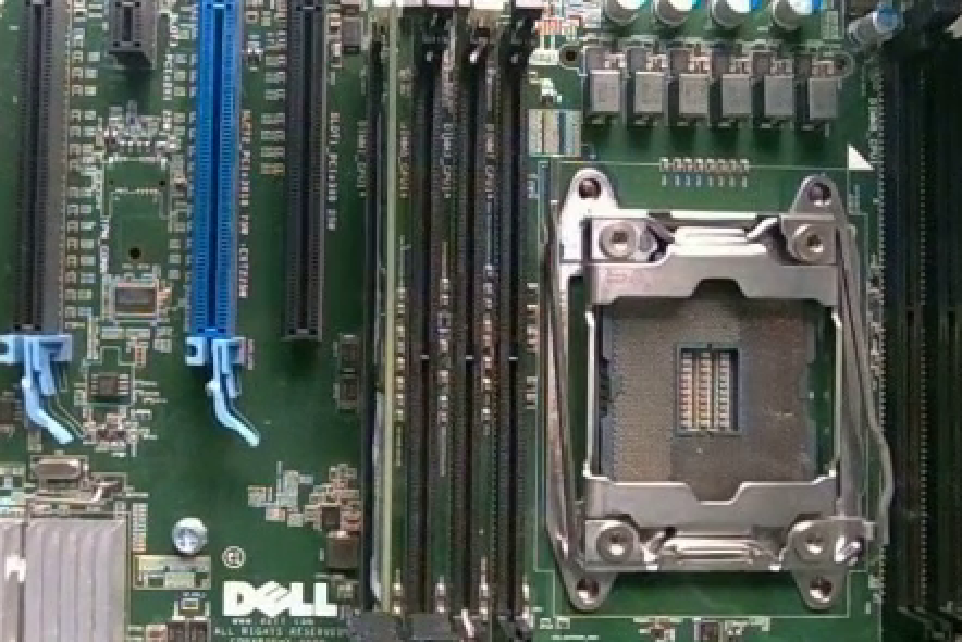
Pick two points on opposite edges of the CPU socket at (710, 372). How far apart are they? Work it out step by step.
Actual size ≈ 8.5 cm
Edge pixels: (710, 212), (710, 571)
Size in pixels = 571 − 212 = 359 px
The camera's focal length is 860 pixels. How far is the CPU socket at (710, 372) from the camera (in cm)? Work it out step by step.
Depth = focal length × actual size ÷ size in pixels = 860 × 8.5 ÷ 359 = 20.4 cm
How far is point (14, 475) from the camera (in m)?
0.201
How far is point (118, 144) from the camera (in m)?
0.204
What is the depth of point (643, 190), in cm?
20.7
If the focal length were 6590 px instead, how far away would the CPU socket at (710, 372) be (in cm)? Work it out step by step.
Depth = focal length × actual size ÷ size in pixels = 6590 × 8.5 ÷ 359 = 156.0 cm
